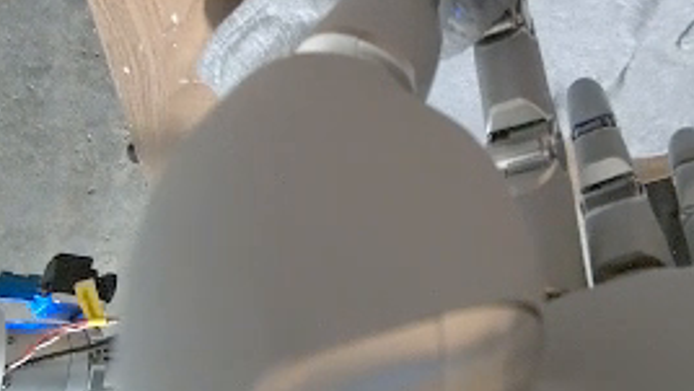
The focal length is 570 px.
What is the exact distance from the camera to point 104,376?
37.3 centimetres

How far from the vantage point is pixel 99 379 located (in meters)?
0.372

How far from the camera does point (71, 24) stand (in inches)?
40.65

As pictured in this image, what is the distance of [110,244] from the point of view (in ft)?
3.057

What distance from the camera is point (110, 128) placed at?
3.236ft

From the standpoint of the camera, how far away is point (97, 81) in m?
1.009

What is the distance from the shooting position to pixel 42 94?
995mm
